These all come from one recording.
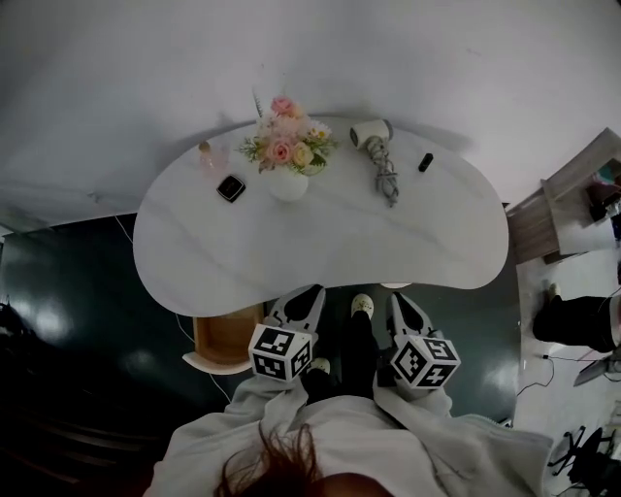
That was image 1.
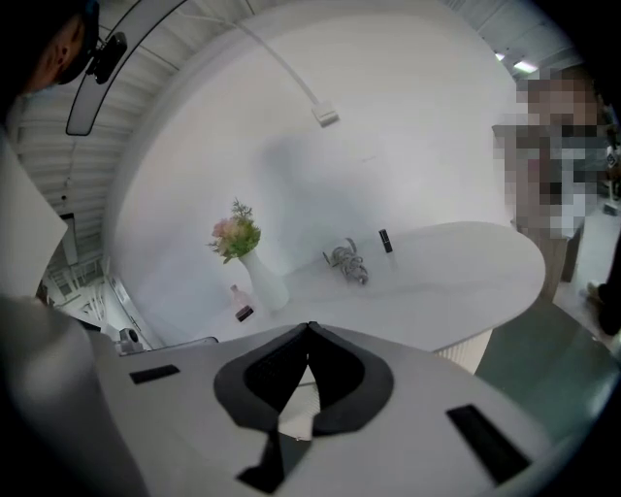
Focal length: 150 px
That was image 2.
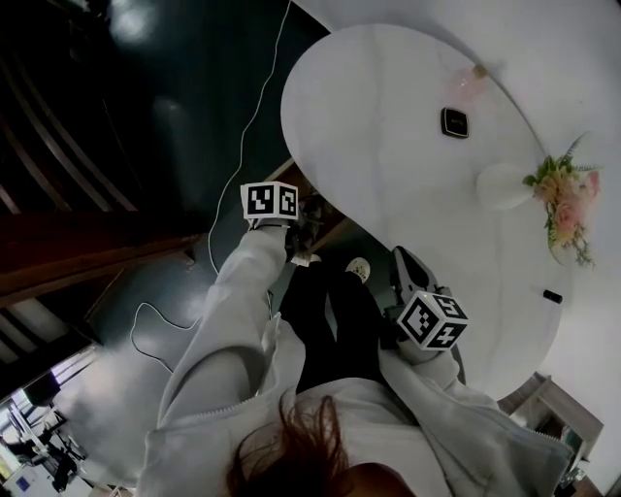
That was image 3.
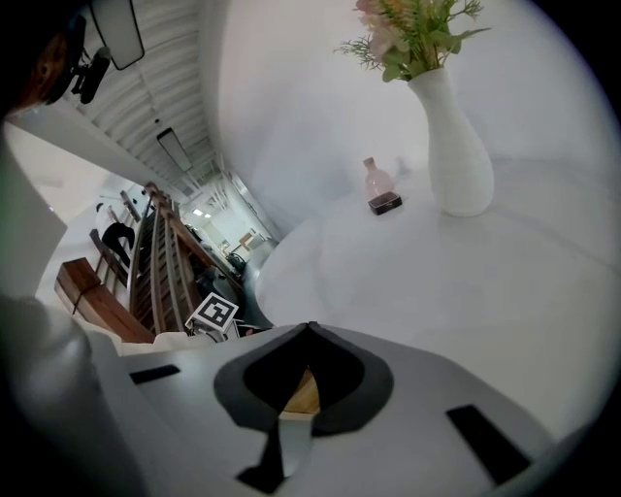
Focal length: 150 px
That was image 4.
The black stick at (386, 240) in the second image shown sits 413mm from the camera.
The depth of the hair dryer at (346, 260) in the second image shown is 428mm.
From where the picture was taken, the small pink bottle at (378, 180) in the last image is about 358mm away.
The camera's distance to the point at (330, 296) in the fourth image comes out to 207mm.
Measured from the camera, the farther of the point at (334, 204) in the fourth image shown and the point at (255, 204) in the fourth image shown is the point at (255, 204) in the fourth image shown.
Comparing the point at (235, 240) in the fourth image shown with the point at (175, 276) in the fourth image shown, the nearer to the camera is the point at (175, 276) in the fourth image shown.
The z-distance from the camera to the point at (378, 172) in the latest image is 354mm.
